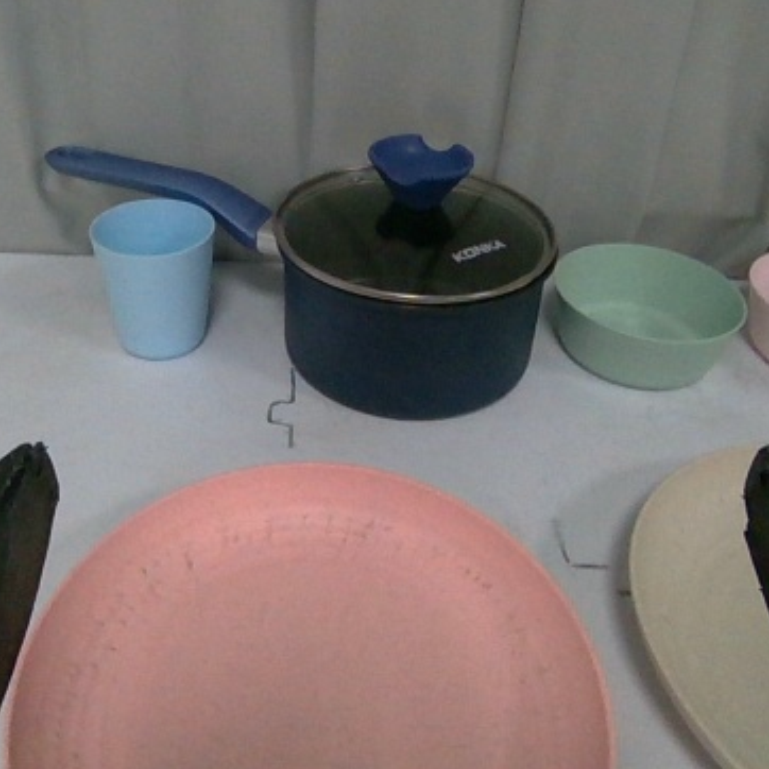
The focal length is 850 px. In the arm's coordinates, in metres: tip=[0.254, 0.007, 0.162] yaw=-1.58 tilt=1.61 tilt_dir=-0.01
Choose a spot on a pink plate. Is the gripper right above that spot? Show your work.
Pink plate: at (306, 636)
Spot straight below the gripper: below the picture
Gap right in the picture ≈ 0.001 m
Gap up in the picture ≈ 0.176 m
Picture right, in the arm's axes = (cos(yaw), sin(yaw)) = (cos(-1.58), sin(-1.58)) = (-0.009, -1.000)
Picture up, in the arm's axes = (-sin(yaw), cos(yaw)) = (1.000, -0.009)
Move = gap right × picture right + gap up × picture up = 0.001 × (-0.009, -1.000) + 0.176 × (1.000, -0.009) = (0.176, -0.003) m
New position = tip + move = (0.254, 0.007) + (0.176, -0.003) = (0.430, 0.004) m
Length of the move = √(0.176² + (-0.003)²) = 0.176 m
Lined up (within 0.02 m)? 0.176 ≥ 0.02, so no
